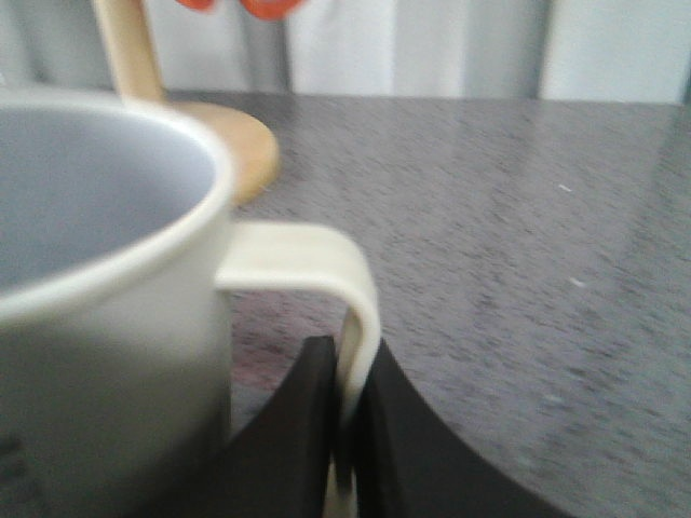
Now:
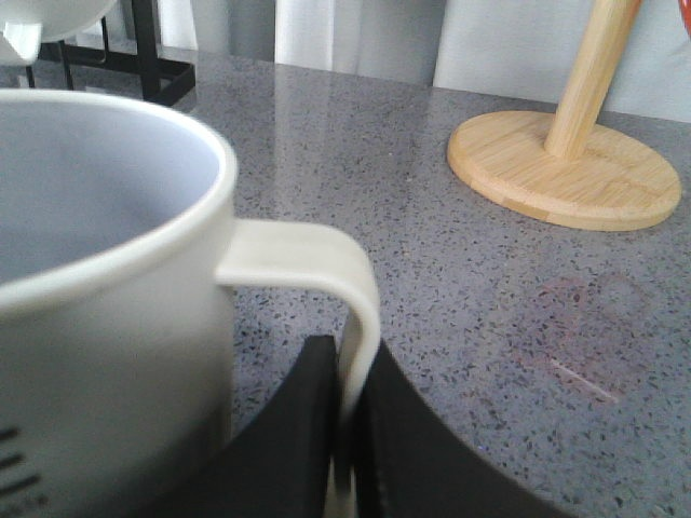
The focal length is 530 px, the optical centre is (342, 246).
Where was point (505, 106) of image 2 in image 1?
[179, 100]
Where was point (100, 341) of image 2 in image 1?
moved
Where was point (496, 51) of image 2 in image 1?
[165, 43]
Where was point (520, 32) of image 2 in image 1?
[180, 21]
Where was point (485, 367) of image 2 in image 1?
out of view
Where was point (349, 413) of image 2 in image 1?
on the gripper
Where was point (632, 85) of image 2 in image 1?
[308, 63]
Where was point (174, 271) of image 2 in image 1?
moved
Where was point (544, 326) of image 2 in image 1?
out of view
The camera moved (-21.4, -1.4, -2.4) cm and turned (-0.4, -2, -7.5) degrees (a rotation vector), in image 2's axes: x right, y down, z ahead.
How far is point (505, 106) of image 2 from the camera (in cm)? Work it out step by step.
Match in image 1: (179, 100)
Lens distortion: small
Without the rotation = (179, 100) rotated by (0.4, 2, 7.5) degrees = (219, 79)
Disparity in x = 219 - 505 = -286 px
Pixels from centre = 219 - 342 = -123 px
Depth = (focal length × move right - pixels from centre × move ahead) / disparity = (530 × (-21.4) - (-123) × (-2.4)) / (-286) = (-11342 - 295.2) / (-286) = -11637.2 / (-286) = 40.7 cm
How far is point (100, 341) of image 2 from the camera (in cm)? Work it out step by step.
Match in image 1: it moved, so can't triangulate
Depth ≈ 6.6 cm
